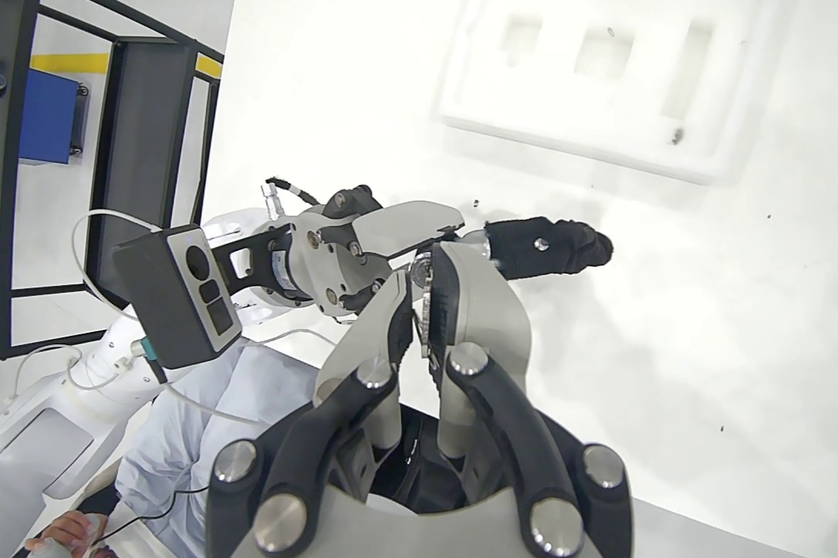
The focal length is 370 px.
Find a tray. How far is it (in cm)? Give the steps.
Pixel: (568, 127)
Edges: (461, 10), (760, 80)
Size in pixels = sqrt((760 - 461)**2 + (80 - 10)**2) = 307 px
Physical size ~ 32.0 cm
Depth = focal length * physical size / size in pixels = 370 * 32.0 / 307 = 38.6 cm
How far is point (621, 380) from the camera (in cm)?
41.5
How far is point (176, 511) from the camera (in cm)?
71.7
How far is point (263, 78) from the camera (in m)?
0.570
